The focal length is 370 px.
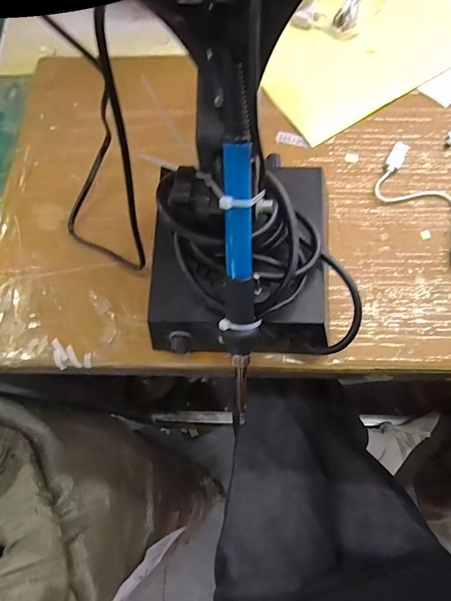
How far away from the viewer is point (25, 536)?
43.2 cm

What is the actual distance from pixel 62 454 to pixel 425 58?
0.630 m

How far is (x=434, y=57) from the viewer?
0.387 meters

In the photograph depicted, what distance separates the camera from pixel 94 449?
0.550 m

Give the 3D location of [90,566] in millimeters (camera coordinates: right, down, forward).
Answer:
(-163, 330, 433)

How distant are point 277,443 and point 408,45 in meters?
0.448

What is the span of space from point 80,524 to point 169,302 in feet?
1.249

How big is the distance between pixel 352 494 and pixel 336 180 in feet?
1.239

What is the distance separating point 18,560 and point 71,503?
80 millimetres

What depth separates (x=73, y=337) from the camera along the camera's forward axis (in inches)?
12.68

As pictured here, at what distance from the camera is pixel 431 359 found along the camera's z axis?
10.83 inches

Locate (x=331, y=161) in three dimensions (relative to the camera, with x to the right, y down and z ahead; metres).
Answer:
(0.100, -0.121, 0.357)

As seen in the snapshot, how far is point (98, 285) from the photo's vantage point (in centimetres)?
33.5

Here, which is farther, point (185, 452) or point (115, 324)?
point (185, 452)

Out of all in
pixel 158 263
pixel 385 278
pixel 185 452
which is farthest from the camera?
pixel 185 452

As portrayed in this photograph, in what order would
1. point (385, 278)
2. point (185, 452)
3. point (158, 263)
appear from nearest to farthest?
point (158, 263) < point (385, 278) < point (185, 452)

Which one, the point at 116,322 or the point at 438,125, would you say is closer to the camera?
the point at 116,322

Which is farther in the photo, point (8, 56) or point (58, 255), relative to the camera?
point (8, 56)

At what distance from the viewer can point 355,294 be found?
24.6 centimetres

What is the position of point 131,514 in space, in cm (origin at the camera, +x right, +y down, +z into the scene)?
(-13.4, 31.7, 52.1)

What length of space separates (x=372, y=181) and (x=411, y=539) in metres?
0.407

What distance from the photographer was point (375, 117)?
1.223ft

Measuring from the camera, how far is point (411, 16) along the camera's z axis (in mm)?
406
